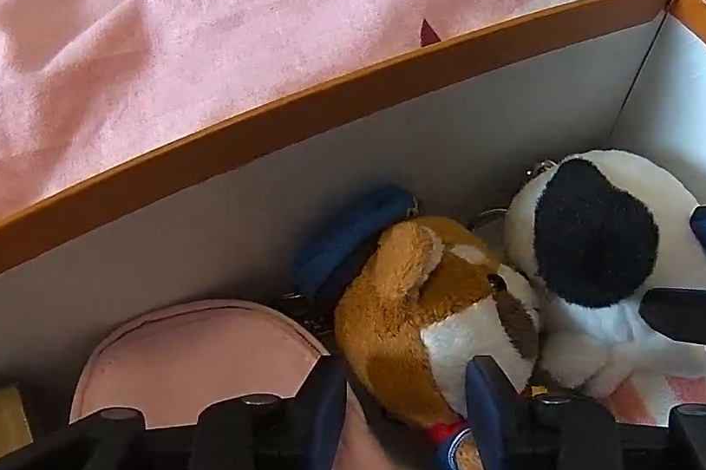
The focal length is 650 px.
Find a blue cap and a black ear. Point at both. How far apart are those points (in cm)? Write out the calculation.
Blue cap: pixel (348, 244), depth ~ 18.2 cm
Black ear: pixel (604, 271), depth ~ 16.4 cm
Offset in the image plane ~ 6.9 cm
Depth offset = 18.2 - 16.4 = 1.8 cm
Total distance = sqrt(offset in the image plane**2 + depth offset**2) = sqrt(6.9**2 + 1.8**2) = 7.1 cm
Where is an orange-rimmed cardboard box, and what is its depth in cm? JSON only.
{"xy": [231, 124], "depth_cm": 13.8}
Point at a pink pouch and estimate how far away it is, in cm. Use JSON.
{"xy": [198, 359], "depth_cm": 17.1}
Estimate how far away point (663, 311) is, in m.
0.158
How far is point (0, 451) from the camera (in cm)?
14.6
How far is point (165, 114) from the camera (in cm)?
23.7
